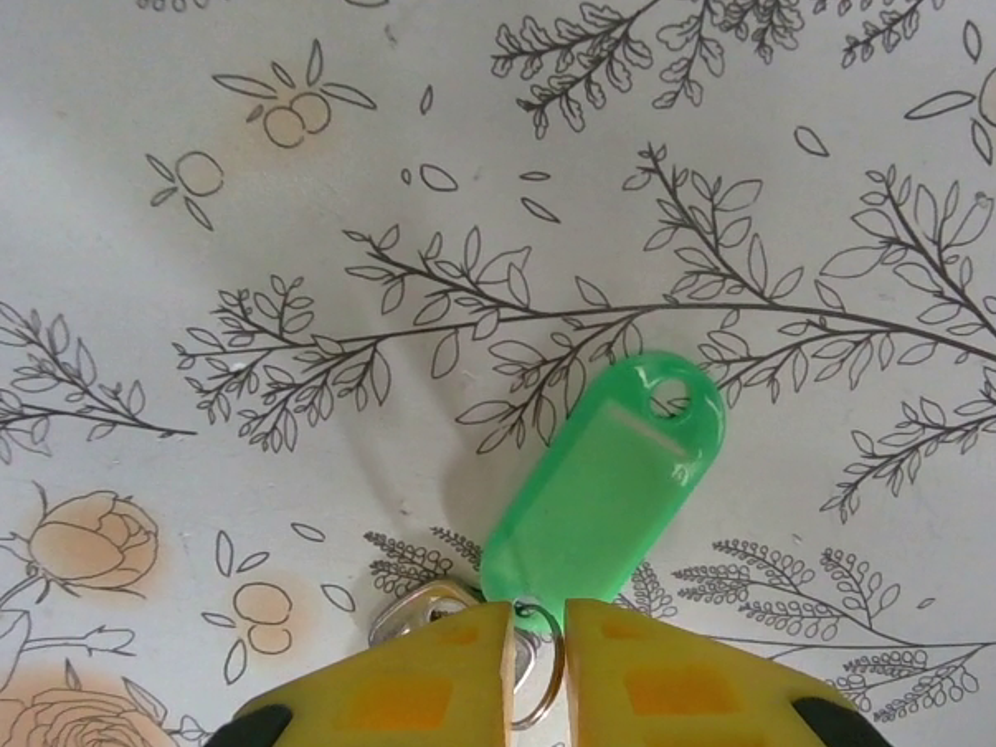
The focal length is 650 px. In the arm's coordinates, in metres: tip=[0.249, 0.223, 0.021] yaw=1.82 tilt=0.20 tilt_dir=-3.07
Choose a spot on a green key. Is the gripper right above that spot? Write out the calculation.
Green key: pixel (603, 478)
Going straight down, the gripper lands at: (538, 600)
Gap right in the image ≈ 0.010 m
Gap up in the image ≈ 0.020 m
Image right, in the arm's axes = (cos(yaw), sin(yaw)) = (cos(1.82), sin(1.82)) = (-0.247, 0.969)
Image up, in the arm's axes = (-sin(yaw), cos(yaw)) = (-0.969, -0.247)
Move = gap right × image right + gap up × image up = 0.010 × (-0.247, 0.969) + 0.020 × (-0.969, -0.247) = (-0.022, 0.005) m
Goal = tip + move = (0.249, 0.223) + (-0.022, 0.005) = (0.227, 0.228) m
Distance to move = √((-0.022)² + 0.005²) = 0.023 m
Lined up (within 0.02 m)? 0.023 ≥ 0.02, so no
